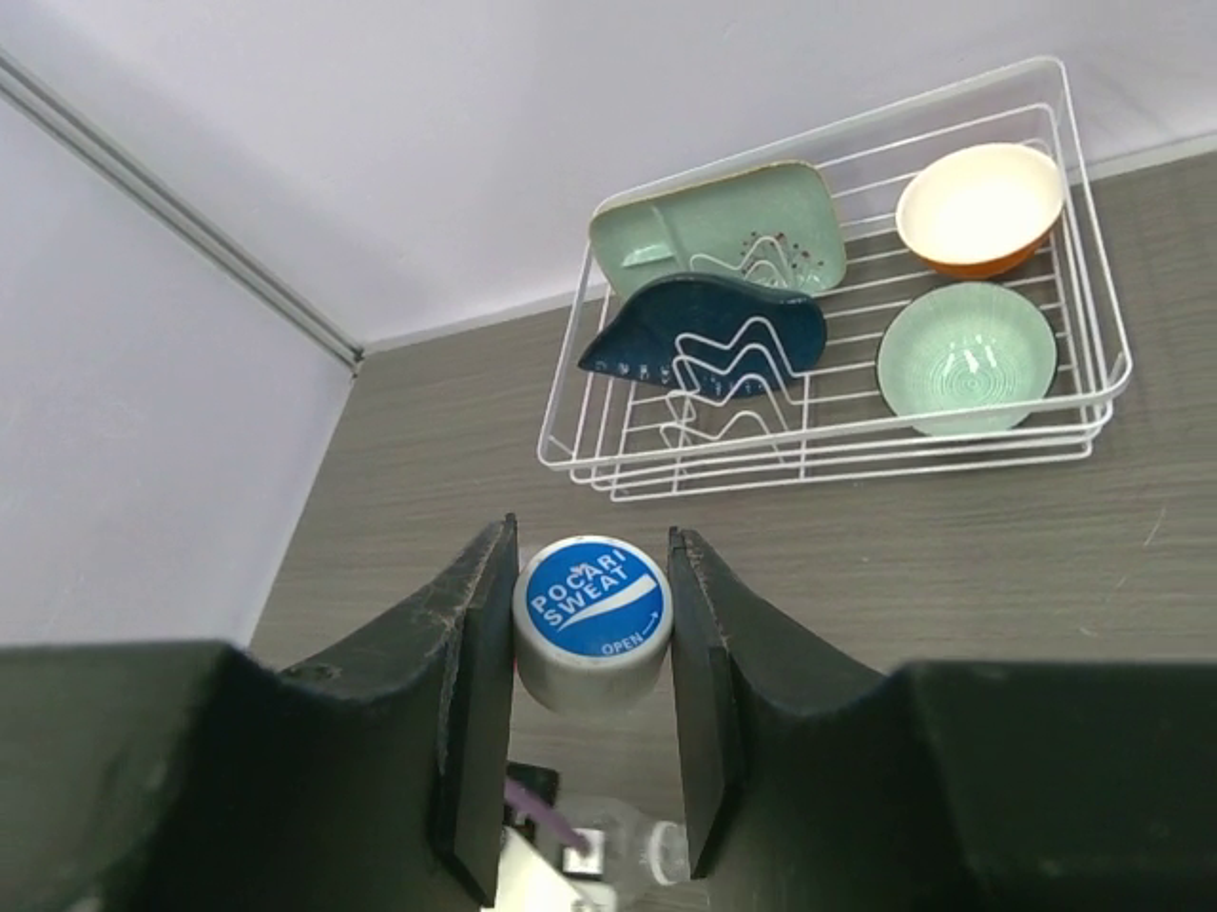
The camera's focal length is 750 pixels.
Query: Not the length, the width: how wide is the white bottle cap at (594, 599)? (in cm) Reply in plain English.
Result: The true width of the white bottle cap at (594, 599) is 2.7 cm.
